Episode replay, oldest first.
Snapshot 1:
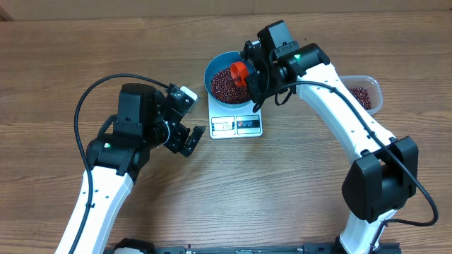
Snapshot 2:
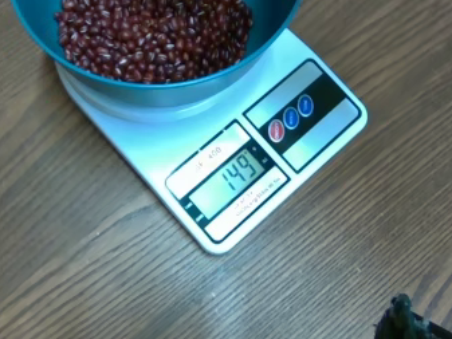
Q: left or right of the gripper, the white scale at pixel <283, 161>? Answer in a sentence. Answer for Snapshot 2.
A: The white scale at pixel <283, 161> lies to the gripper's right.
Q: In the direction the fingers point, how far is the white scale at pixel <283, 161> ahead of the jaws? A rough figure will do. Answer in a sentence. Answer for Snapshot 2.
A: Moving straight along its axis, the tool tip reaches the level of the white scale at pixel <283, 161> after 0.20 m.
